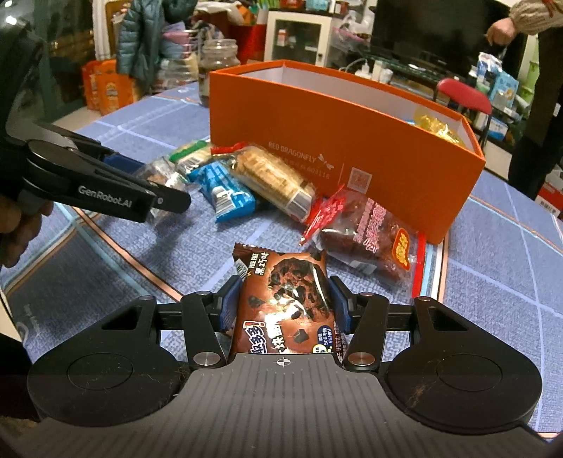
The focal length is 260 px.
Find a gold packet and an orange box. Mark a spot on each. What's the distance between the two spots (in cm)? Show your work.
Gold packet: pixel (257, 167), depth ≈ 22.2 cm
Orange box: pixel (339, 126), depth ≈ 21.6 cm
Difference across the image ≈ 8.0 cm
Depth difference = 22.2 - 21.6 = 0.6 cm
Total distance = √(difference across the image² + depth difference²) = √(8.0² + 0.6²) = 8.0 cm
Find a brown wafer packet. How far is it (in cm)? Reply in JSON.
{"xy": [286, 310], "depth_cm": 11.8}
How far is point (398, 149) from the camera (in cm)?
20.1
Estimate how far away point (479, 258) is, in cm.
23.0
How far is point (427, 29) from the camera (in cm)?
115.3
